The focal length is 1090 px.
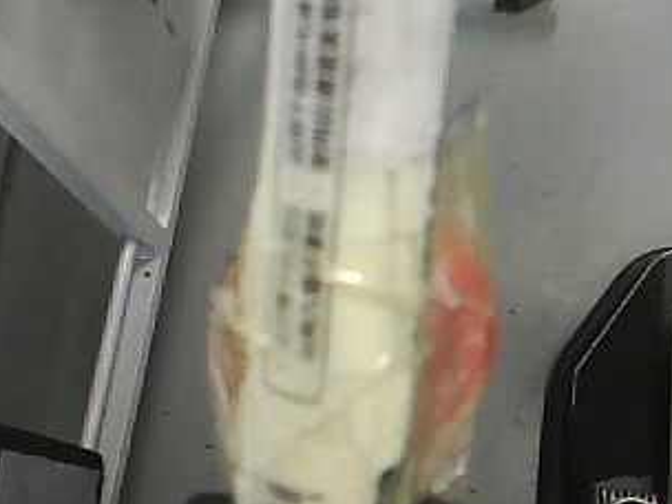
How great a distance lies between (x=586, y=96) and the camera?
1.189 meters

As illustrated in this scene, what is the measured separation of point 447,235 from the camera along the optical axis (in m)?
0.092

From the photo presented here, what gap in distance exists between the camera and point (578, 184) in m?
1.163

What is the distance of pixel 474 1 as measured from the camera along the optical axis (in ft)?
4.041

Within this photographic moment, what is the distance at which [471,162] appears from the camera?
0.301ft

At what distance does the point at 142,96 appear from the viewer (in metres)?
0.668

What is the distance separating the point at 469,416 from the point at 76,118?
486mm

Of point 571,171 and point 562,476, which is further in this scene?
point 571,171

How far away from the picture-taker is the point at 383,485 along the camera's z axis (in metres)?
0.094

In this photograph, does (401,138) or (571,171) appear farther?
(571,171)

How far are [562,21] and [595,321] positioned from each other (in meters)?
0.374

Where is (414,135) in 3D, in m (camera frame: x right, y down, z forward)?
(0.006, -0.009, 0.084)

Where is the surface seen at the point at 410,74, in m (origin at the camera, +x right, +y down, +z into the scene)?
(0.006, -0.013, 0.082)

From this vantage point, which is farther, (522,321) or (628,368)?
(522,321)

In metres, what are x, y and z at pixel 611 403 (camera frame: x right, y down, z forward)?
(0.237, 0.131, 0.945)

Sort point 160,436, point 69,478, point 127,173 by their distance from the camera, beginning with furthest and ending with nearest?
point 160,436, point 127,173, point 69,478

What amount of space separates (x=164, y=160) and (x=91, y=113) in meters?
0.146

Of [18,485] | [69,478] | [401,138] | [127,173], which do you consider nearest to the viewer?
[401,138]

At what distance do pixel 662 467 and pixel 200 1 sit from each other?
1.752ft

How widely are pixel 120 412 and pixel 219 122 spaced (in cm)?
58.1

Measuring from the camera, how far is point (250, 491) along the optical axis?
9.6cm

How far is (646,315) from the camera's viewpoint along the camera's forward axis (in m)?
0.971

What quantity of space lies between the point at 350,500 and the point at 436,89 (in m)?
0.035
